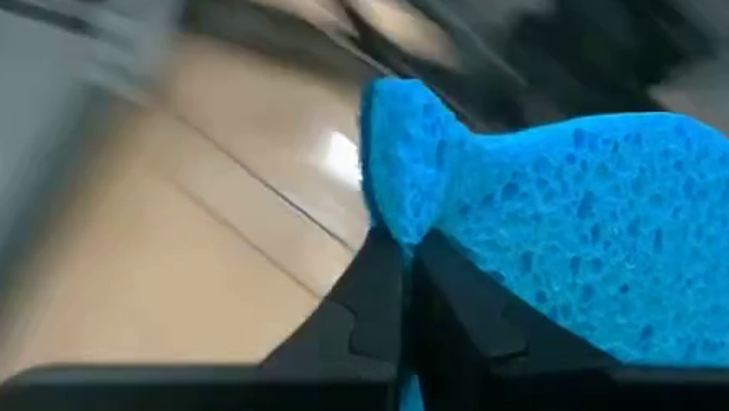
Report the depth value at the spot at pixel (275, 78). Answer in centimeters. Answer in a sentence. The spot at pixel (275, 78) appears at a camera distance of 51.0 centimetres.
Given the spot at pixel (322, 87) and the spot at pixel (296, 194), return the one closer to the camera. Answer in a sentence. Depth-wise, of the spot at pixel (322, 87) and the spot at pixel (296, 194), the nearer is the spot at pixel (296, 194).
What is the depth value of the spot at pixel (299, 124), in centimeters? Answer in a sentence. Relative to the camera, the spot at pixel (299, 124) sits at a depth of 48.5 centimetres.
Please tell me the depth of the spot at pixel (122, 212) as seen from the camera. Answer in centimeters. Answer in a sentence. From the viewpoint of this photo, the spot at pixel (122, 212) is 37.5 centimetres away.
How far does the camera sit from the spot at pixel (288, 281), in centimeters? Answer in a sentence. The image puts the spot at pixel (288, 281) at a depth of 39.1 centimetres.
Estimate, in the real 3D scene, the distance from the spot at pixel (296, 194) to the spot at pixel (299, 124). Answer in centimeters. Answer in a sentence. The distance from the spot at pixel (296, 194) to the spot at pixel (299, 124) is 8.1 centimetres.
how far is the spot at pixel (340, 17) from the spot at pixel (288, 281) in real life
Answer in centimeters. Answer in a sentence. The real-world distance between the spot at pixel (288, 281) and the spot at pixel (340, 17) is approximately 25.8 centimetres.
